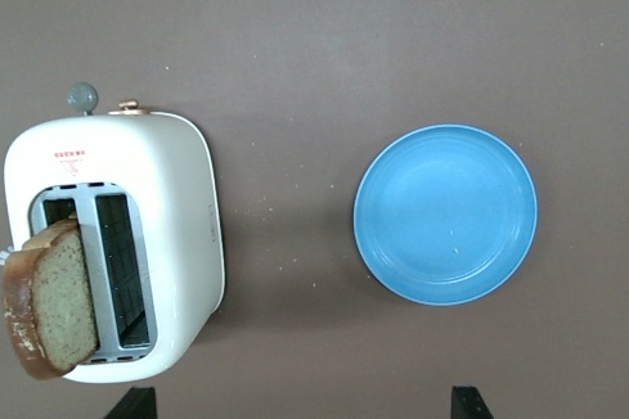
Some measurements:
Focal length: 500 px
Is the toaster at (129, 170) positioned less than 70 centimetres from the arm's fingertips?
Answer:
yes
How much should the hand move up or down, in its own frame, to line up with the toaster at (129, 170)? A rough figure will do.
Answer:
3 inches up
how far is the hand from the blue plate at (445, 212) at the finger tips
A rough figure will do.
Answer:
16 inches
